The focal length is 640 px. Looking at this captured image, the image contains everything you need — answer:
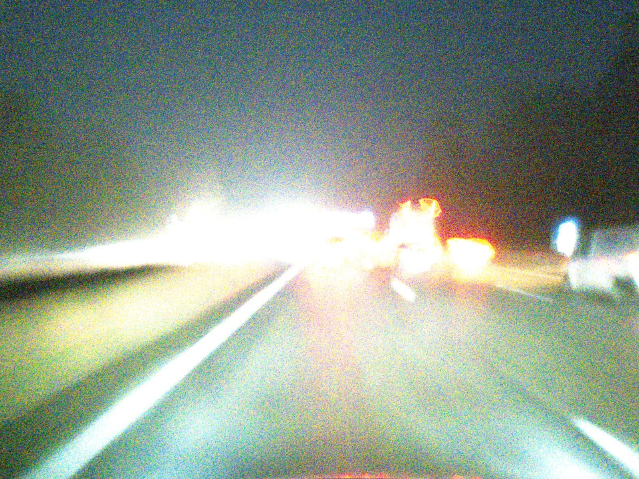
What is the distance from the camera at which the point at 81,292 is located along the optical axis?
7.71 m

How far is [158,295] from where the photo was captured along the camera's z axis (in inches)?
431

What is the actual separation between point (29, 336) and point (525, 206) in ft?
123

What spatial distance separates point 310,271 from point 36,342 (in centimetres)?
2245

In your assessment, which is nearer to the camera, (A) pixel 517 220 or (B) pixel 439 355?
(B) pixel 439 355

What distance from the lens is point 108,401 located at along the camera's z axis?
6.13 meters

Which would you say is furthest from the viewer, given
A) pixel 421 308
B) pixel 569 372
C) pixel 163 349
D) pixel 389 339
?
pixel 421 308

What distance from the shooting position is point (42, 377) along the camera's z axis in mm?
6289

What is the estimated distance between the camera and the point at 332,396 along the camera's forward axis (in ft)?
20.7

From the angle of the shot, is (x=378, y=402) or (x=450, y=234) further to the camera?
(x=450, y=234)

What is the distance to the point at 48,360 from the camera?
653 cm

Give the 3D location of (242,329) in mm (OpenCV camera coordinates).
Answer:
(-1288, 1429, 10877)

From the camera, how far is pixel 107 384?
272 inches

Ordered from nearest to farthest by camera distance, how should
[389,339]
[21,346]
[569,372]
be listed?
[21,346] < [569,372] < [389,339]

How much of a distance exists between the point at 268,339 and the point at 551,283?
33.6 metres

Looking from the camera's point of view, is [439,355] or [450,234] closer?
[439,355]

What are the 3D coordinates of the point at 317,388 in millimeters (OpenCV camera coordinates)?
(-23, 1474, 6710)

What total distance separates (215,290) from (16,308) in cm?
930

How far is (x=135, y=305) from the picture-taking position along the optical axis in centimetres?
952

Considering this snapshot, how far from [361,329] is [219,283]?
20.4ft

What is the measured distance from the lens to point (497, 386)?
6.70m

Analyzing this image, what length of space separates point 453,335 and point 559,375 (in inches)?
119

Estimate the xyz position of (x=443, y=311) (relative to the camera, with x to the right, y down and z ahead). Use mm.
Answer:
(2711, 1498, 13983)
